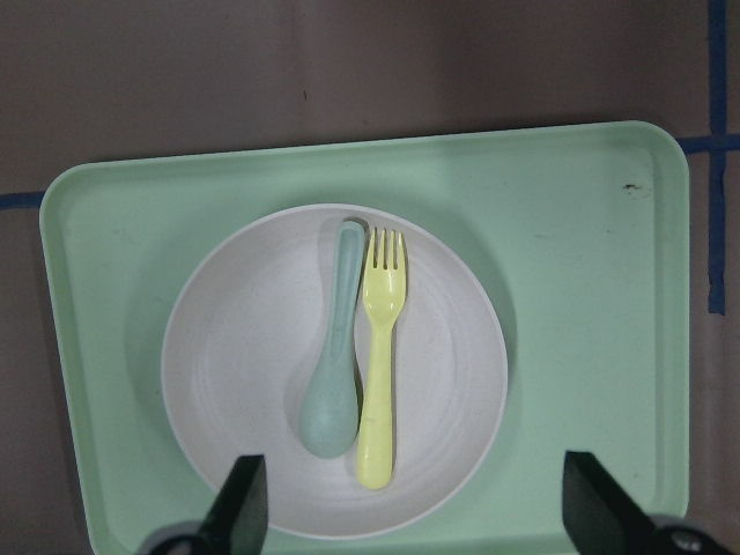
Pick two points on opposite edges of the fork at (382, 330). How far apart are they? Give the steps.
Physical size: about 15.0 cm
Edges: (376, 488), (386, 245)
Apparent size = sqrt((386 - 376)^2 + (488 - 245)^2) = 243 px
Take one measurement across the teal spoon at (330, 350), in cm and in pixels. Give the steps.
Physical size: about 13.3 cm
Edges: (327, 457), (335, 243)
Apparent size = sqrt((335 - 327)^2 + (457 - 243)^2) = 214 px
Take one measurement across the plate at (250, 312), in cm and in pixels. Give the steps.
Physical size: about 19.7 cm
Edges: (192, 276), (479, 464)
Apparent size = sqrt((479 - 192)^2 + (464 - 276)^2) = 343 px
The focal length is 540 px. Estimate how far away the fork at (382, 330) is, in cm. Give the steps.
Depth = focal length * physical size / apparent size = 540 * 15.0 / 243 = 33.3 cm
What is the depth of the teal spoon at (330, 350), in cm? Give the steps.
Depth = focal length * physical size / apparent size = 540 * 13.3 / 214 = 33.6 cm
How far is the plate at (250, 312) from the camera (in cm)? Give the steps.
Depth = focal length * physical size / apparent size = 540 * 19.7 / 343 = 31.0 cm
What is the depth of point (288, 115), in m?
0.311
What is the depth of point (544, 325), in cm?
32.7
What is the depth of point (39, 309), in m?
0.323
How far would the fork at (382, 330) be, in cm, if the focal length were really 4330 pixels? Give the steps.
Depth = focal length * physical size / apparent size = 4330 * 15.0 / 243 = 267.3 cm
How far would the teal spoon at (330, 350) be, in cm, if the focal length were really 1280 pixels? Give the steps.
Depth = focal length * physical size / apparent size = 1280 * 13.3 / 214 = 79.6 cm
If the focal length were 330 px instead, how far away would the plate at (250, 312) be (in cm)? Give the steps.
Depth = focal length * physical size / apparent size = 330 * 19.7 / 343 = 19.0 cm
